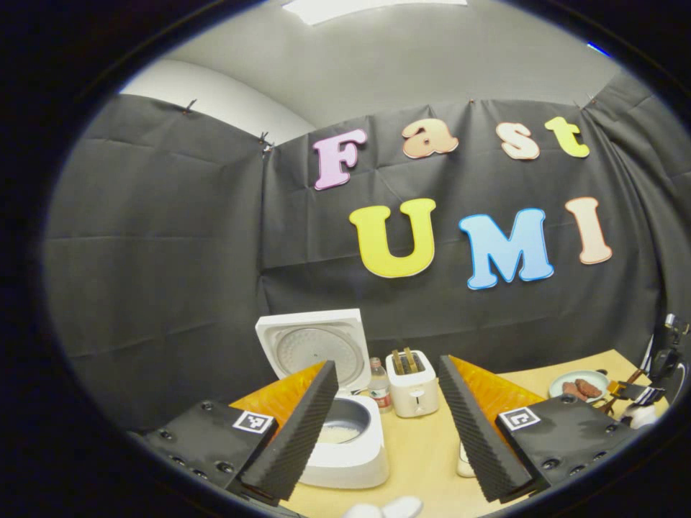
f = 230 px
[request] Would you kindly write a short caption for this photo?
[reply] A gripper reaches over a table of kitchen items in front of a dark curtain with colourful letters.
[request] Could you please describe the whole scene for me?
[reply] A wide fisheye view shows a gripper with black and orange fingers over a light wooden table, which holds an open white rice cooker, a white toaster, a bottle and a plate of brown food. Behind the table hangs a dark curtain decorated with colourful letters.
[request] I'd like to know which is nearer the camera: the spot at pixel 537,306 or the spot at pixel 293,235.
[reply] the spot at pixel 537,306
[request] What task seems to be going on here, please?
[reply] Possibly a kitchen task involving the rice cooker
